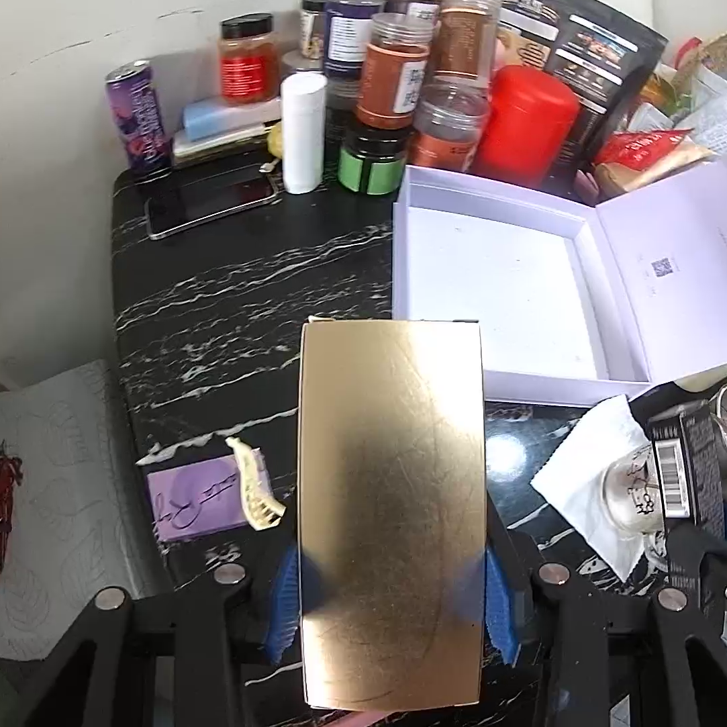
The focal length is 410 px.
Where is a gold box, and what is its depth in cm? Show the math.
Pixel: (390, 395)
Endpoints: (299, 515), (485, 515)
Apparent size = 485 - 299 = 186 px
Physical size ≈ 4.3 cm
Distance from the camera = focal length × physical size / apparent size = 410 × 4.3 / 186 = 9.5 cm
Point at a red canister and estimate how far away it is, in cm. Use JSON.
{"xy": [531, 107], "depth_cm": 33.3}
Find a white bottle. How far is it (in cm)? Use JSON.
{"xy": [305, 89], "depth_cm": 29.3}
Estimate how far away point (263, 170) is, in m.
0.400
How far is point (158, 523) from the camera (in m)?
0.247
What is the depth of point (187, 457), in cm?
28.4
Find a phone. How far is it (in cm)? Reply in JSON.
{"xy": [181, 201], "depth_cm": 37.8}
